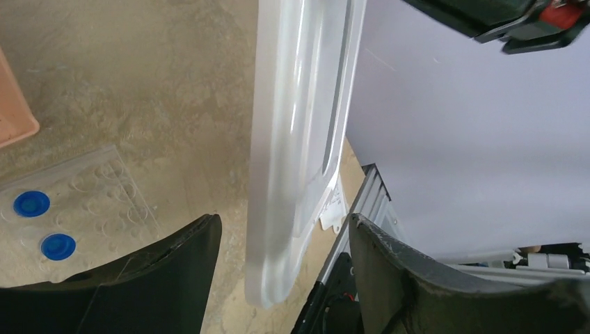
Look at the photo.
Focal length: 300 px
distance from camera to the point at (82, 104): 23.6 cm
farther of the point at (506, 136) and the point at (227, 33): the point at (506, 136)
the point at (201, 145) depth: 31.6 cm
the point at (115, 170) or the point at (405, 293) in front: the point at (405, 293)
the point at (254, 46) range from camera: 39.1 cm
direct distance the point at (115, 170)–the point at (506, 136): 49.9 cm
